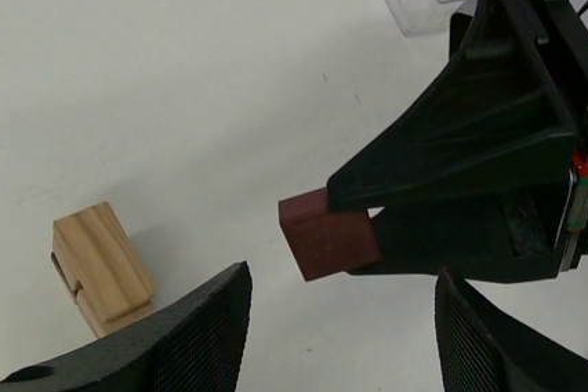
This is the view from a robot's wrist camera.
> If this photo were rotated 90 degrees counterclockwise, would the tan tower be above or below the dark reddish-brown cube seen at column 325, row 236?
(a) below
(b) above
a
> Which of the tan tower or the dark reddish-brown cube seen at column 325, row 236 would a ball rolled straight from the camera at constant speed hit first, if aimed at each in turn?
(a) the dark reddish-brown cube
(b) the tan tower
a
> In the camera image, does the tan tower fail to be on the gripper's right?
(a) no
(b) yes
b
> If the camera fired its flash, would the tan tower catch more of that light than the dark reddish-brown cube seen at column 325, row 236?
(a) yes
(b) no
b
